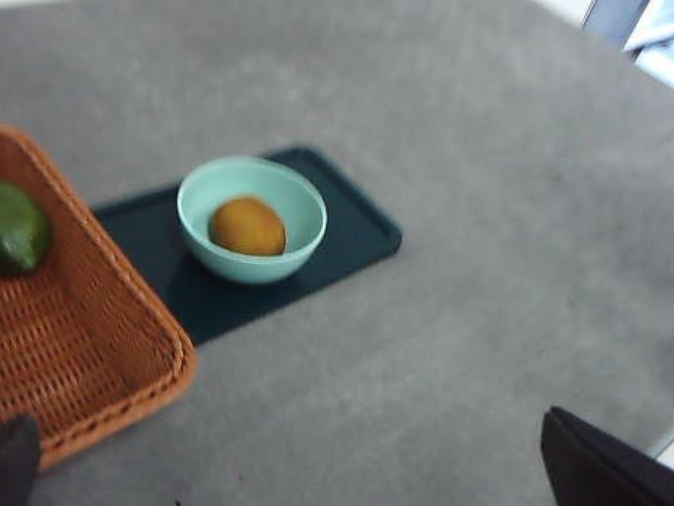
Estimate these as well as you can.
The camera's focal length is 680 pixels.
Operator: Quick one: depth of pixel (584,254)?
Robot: Roughly 691 mm
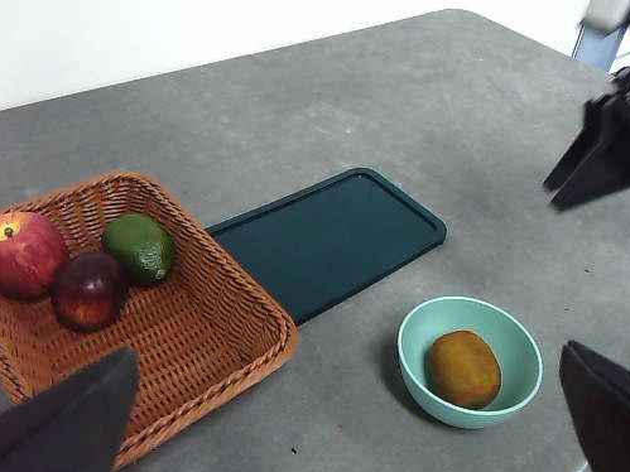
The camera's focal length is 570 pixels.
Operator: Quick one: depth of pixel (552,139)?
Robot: Roughly 851 mm
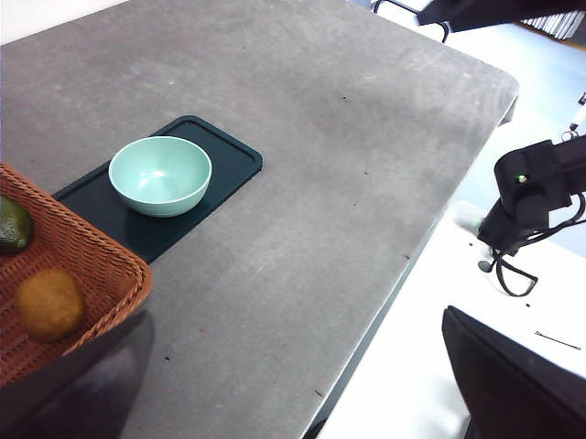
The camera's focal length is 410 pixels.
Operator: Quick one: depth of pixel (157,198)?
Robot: Roughly 557 mm
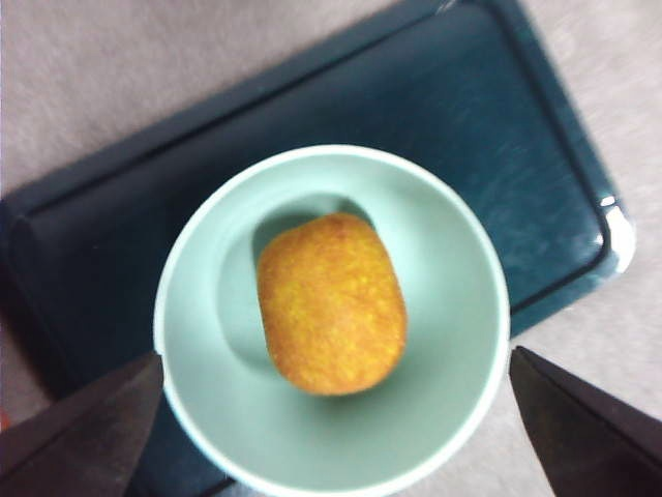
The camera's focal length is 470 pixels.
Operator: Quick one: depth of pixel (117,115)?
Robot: Roughly 215 mm
